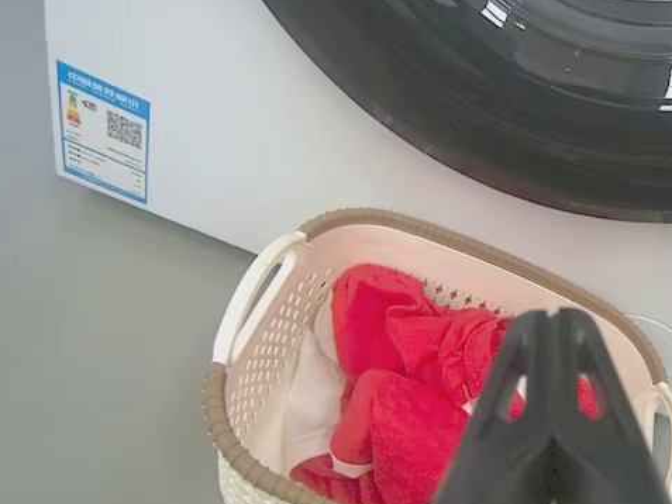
Operator: Tell me if the spot at (520,40) is farther away than the spot at (30,494). Reply YES or NO.
Robot: NO.
Operator: Which is farther out, the spot at (578,232) or the spot at (624,86)? Answer in a sentence.
Robot: The spot at (578,232) sits farther back.
Operator: Looking at this photo, is the spot at (443,394) or the spot at (141,369) farther from where the picture was taken? Answer in a sentence.
Robot: The spot at (141,369) is farther.
Operator: Checking: how far is the spot at (482,127) from my camera right now in mm? Tell me briefly.
Robot: Roughly 424 mm.
